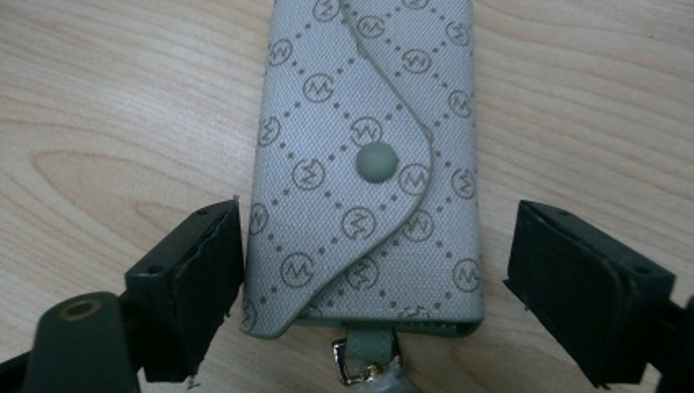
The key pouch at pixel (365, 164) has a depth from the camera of 9.0 centimetres.
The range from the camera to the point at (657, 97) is 12.4 centimetres.
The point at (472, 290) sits 8.9 centimetres from the camera.
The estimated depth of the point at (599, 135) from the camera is 12.1 centimetres.
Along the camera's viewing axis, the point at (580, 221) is 7.6 centimetres out.
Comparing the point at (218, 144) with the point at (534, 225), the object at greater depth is the point at (218, 144).
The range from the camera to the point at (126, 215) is 11.3 centimetres.
